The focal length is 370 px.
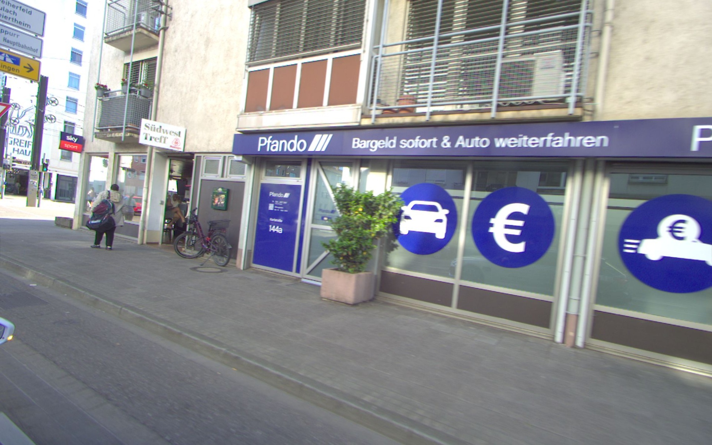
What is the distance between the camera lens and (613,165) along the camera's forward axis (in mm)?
4910

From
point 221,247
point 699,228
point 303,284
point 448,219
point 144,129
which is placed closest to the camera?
point 699,228

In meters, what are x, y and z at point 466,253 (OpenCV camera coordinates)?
(1.76, 0.33, 5.92)

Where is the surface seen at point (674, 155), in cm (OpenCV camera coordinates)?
(364, -85, 420)

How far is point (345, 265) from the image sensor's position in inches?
245

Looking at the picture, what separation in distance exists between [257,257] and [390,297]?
341 cm

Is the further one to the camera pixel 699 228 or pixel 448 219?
pixel 448 219

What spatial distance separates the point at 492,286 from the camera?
5692 mm

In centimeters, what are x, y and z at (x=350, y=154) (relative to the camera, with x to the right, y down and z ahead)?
(-12, -132, 642)

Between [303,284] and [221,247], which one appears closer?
[303,284]

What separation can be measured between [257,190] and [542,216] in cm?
583

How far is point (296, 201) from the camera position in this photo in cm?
775

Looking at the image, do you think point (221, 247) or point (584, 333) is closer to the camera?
point (584, 333)

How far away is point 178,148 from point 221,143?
1.52m

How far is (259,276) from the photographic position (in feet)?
25.6

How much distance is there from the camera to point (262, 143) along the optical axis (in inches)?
297

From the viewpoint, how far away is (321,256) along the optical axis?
7.31 m

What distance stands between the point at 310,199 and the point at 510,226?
389 cm

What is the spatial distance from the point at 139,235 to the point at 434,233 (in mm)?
8585

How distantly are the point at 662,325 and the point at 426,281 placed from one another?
3131 mm

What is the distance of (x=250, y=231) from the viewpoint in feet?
27.3

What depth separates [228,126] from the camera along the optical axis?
882cm

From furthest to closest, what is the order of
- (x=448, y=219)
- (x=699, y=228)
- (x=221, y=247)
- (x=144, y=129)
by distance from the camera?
(x=144, y=129), (x=221, y=247), (x=448, y=219), (x=699, y=228)
